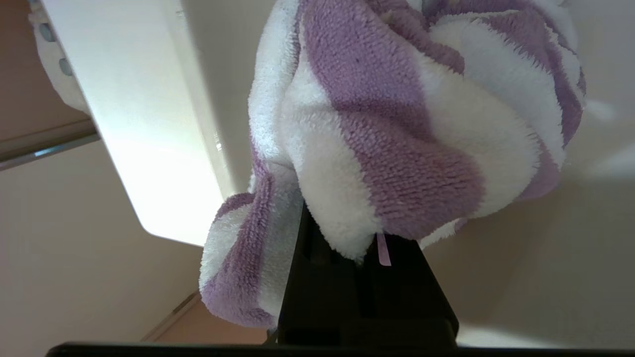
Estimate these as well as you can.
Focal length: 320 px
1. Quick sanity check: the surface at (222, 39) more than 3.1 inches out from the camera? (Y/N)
Y.
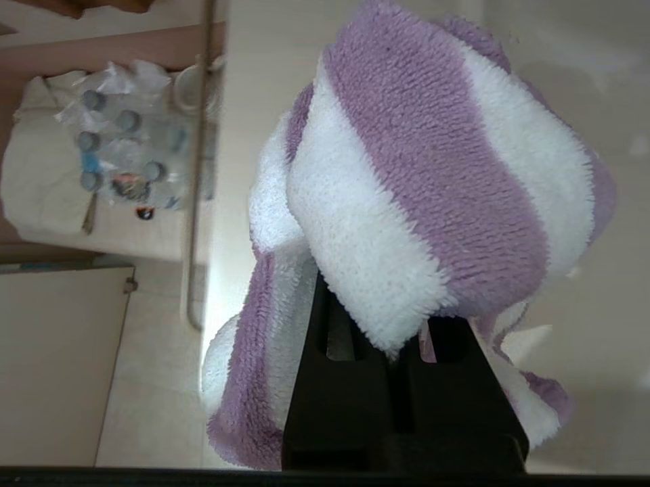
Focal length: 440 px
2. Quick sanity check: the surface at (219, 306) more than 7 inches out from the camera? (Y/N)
Y.
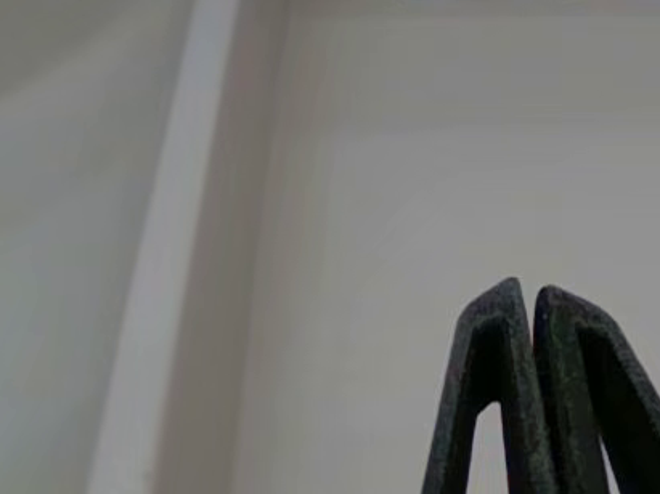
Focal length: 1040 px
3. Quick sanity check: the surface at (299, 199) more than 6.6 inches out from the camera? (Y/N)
Y.
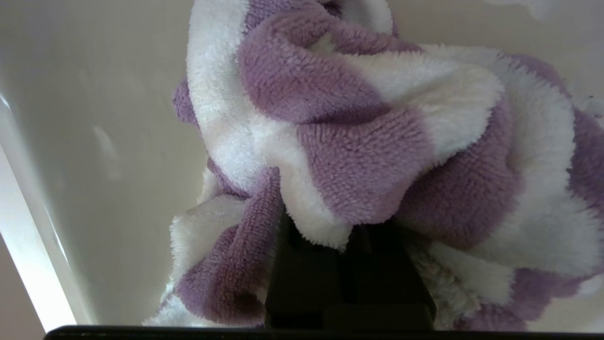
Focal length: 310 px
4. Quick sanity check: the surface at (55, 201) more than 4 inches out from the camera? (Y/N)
Y.
